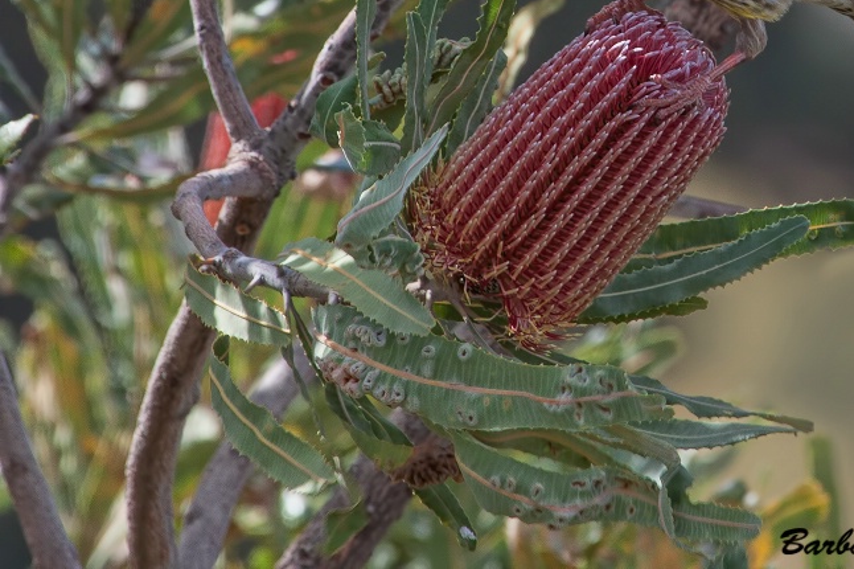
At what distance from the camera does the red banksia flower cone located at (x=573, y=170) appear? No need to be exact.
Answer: roughly 58 cm
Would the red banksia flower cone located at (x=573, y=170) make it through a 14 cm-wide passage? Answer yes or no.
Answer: yes
